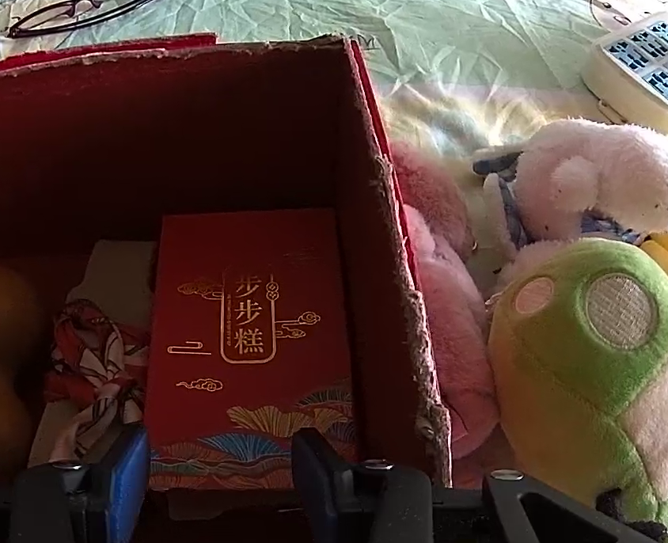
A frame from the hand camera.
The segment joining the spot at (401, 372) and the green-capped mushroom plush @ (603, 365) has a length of 60 mm.
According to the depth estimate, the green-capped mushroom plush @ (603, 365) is 156 mm from the camera.
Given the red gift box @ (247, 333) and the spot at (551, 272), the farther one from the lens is the red gift box @ (247, 333).
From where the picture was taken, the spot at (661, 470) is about 158 mm away.
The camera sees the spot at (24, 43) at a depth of 415 mm.
